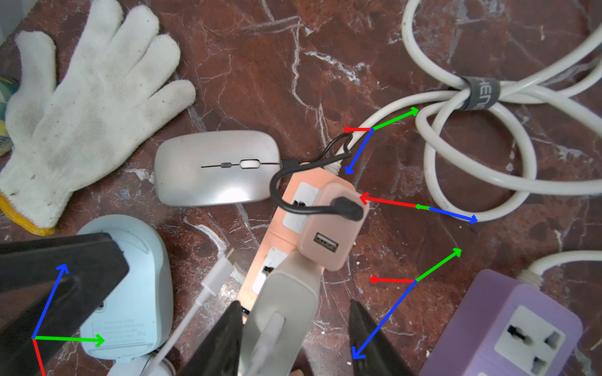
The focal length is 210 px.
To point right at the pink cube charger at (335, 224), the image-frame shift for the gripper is up.
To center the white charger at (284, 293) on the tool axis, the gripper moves 0.5 cm to the left and 1.0 cm up.
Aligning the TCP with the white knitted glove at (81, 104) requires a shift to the left.
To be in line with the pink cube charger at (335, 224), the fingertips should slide 2.0 cm to the right.
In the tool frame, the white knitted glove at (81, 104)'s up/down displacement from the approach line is 6.6 cm up.
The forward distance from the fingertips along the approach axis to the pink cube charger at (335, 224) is 2.6 cm.
